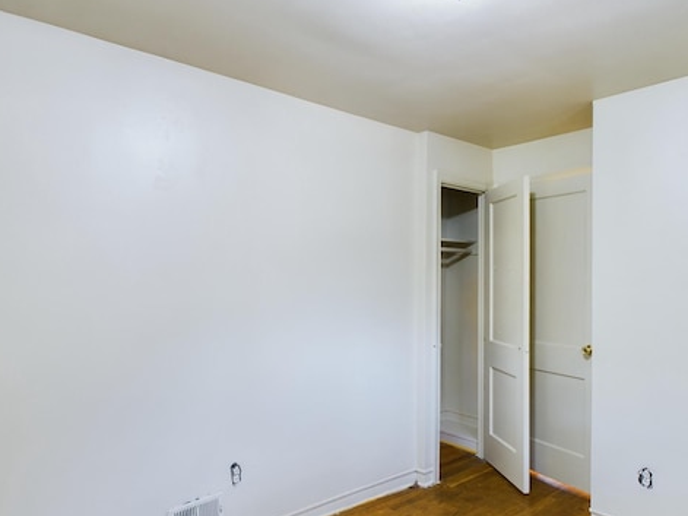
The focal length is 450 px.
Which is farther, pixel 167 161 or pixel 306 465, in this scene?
pixel 306 465

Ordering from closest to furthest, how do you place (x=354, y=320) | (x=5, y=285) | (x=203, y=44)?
(x=5, y=285) < (x=203, y=44) < (x=354, y=320)

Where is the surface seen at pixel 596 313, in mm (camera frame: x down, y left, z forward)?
(336, -1474, 2766)

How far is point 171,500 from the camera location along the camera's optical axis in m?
2.03

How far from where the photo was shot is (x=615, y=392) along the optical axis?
8.73ft

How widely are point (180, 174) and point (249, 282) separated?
0.65 meters

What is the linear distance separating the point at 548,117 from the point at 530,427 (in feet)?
7.23

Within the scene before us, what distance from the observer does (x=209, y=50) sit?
2071mm

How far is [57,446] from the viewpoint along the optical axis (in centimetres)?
174

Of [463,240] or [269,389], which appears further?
[463,240]

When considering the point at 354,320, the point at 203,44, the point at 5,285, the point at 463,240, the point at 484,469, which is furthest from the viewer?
the point at 463,240

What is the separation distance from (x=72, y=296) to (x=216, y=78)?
1.29 meters

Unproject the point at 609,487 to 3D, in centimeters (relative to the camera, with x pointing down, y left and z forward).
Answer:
(132, -152, 264)

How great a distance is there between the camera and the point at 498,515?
2754 mm

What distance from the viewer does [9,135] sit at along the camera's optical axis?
5.61 ft

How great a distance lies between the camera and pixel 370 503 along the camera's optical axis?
284 centimetres

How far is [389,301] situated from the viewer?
3091 millimetres

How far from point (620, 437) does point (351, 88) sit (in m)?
2.47

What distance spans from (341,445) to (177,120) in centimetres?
208

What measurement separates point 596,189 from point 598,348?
0.94 m

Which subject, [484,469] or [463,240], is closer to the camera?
[484,469]

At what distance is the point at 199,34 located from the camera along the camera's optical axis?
6.35 feet

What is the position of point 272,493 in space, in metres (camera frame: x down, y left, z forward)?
(1.31, 0.40, 2.40)
